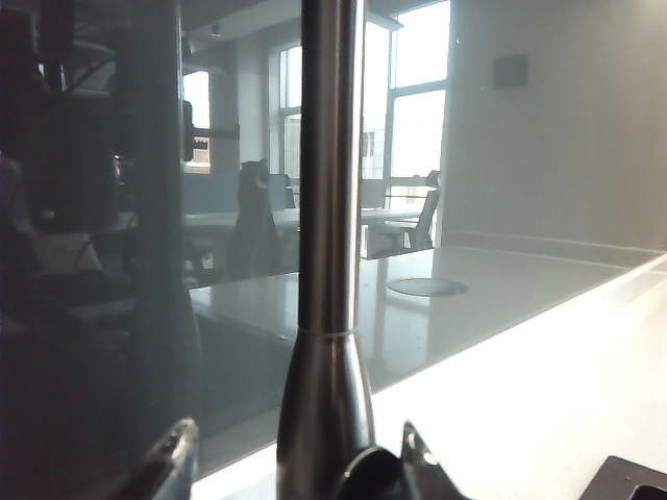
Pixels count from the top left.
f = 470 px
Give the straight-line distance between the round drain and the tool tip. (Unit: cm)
31.1 cm.
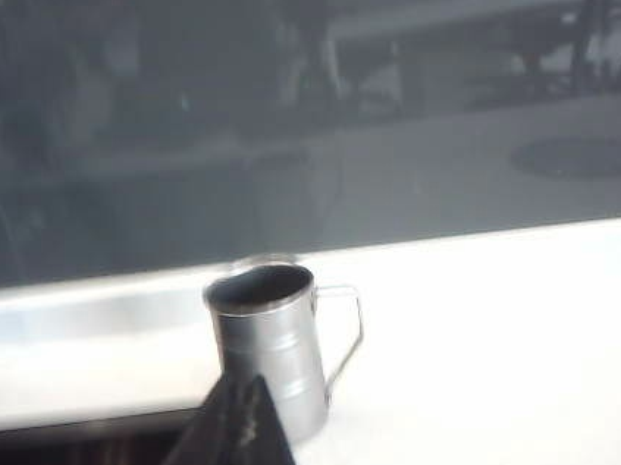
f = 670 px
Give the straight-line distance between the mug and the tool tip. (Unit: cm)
32.9 cm.
